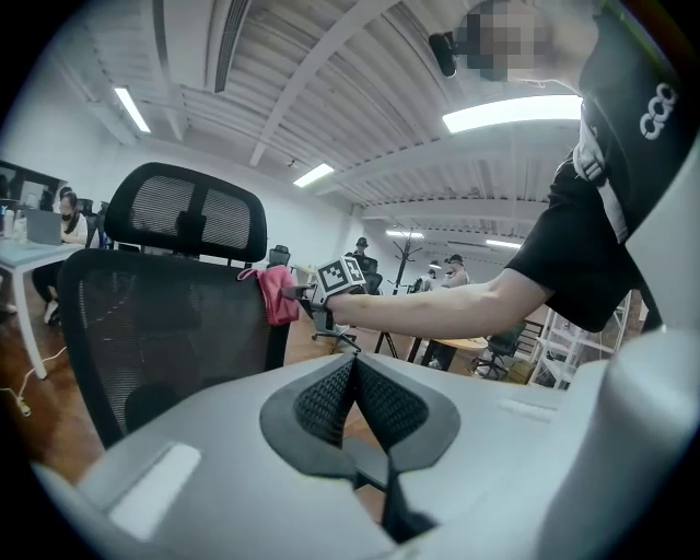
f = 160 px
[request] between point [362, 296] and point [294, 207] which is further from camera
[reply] Point [294, 207].
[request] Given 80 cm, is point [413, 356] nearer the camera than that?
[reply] No.
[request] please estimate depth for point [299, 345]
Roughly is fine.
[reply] Approx. 188 cm.
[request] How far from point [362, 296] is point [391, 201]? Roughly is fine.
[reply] Approx. 418 cm.
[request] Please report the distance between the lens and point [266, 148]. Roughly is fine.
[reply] Approx. 252 cm.
